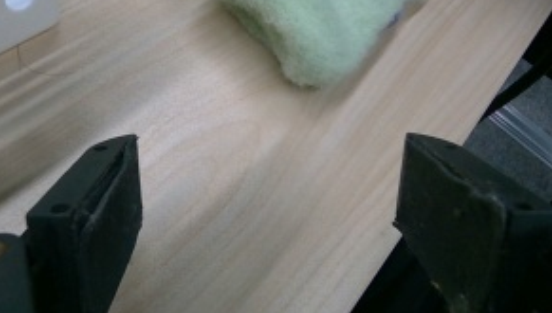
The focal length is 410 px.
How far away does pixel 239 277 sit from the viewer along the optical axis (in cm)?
11.9

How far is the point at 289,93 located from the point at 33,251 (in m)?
0.109

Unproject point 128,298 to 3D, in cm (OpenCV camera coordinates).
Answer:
(-3.9, 3.7, 10.7)

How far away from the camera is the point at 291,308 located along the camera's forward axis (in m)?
0.121

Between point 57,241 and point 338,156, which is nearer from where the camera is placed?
point 57,241

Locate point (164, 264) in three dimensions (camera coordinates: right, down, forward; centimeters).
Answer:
(-3.1, 3.0, 11.3)

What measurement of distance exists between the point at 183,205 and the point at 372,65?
0.103 m

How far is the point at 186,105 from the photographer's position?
13.8cm

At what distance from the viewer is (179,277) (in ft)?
0.372

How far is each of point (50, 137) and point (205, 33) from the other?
0.228ft

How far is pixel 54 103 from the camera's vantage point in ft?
0.400

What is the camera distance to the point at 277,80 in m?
0.156

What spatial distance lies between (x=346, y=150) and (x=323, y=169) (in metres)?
0.013

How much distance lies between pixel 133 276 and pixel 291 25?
9.2 centimetres

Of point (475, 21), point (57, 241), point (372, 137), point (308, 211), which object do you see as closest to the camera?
point (57, 241)

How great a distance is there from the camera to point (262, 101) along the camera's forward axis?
14.9cm

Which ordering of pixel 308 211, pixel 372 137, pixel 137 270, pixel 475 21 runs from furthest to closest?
pixel 475 21, pixel 372 137, pixel 308 211, pixel 137 270

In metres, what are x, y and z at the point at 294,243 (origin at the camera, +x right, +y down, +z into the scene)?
(0.006, 0.027, 0.130)

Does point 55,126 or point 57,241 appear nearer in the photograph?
point 57,241

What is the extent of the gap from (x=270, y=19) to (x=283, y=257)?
0.078 m

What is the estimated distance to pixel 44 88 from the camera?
123mm

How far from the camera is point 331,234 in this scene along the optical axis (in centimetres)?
13.5

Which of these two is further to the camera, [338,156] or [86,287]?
[338,156]
